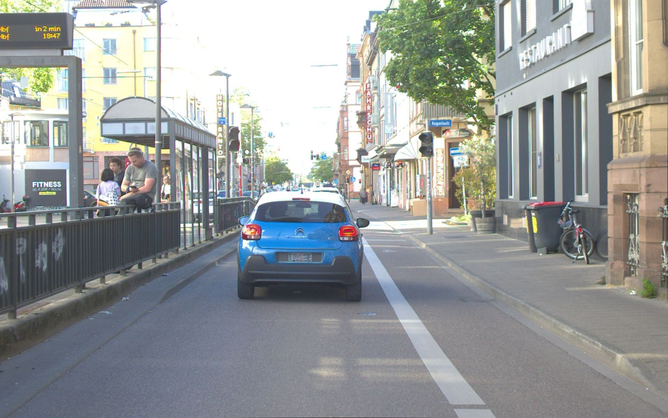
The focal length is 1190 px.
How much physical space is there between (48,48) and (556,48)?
15289 mm

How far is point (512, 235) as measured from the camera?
95.8 ft

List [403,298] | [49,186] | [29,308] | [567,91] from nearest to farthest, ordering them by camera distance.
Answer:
[29,308]
[403,298]
[567,91]
[49,186]

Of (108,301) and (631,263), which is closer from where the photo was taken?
(108,301)

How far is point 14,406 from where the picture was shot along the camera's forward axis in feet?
26.9

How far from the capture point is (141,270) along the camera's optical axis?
16.5 m

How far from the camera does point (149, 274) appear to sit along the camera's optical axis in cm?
1714

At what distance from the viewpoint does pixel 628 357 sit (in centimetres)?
1043

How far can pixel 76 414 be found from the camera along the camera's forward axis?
812 centimetres

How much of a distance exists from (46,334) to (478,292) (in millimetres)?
8105

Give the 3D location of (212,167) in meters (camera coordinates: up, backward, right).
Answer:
(0.85, -27.45, -2.74)

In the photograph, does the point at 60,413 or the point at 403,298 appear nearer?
the point at 60,413

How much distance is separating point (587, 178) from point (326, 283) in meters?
10.7

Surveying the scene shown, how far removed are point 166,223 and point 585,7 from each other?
9619 millimetres

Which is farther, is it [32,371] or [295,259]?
[295,259]

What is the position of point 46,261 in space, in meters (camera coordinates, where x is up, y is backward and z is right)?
(-0.55, -11.68, -2.79)

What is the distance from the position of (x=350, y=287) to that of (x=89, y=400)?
7.52m

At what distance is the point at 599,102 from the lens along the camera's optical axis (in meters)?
22.3

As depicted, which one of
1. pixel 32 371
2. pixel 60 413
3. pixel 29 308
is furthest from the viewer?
pixel 29 308

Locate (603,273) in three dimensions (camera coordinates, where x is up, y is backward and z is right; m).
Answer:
(-1.05, -18.43, 4.20)

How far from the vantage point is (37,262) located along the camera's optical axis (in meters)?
11.3

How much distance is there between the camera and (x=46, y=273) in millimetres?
11670

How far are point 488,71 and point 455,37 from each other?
4744 millimetres
